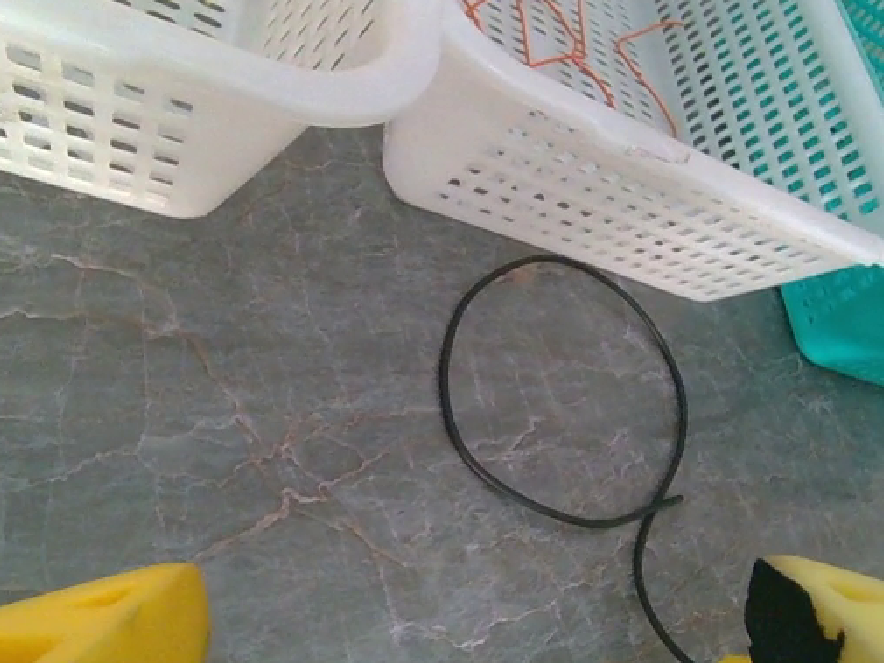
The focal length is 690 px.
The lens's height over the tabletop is 21 cm.
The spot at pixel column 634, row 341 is 0 cm above the tabletop.
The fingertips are 13 cm off the tabletop.
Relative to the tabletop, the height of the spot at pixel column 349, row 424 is 0 cm.
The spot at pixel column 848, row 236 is 11 cm above the tabletop.
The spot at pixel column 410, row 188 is 2 cm above the tabletop.
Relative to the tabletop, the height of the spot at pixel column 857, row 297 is 5 cm.
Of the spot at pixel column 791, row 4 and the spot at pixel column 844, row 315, the spot at pixel column 844, row 315 is lower.
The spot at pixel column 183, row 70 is 11 cm above the tabletop.
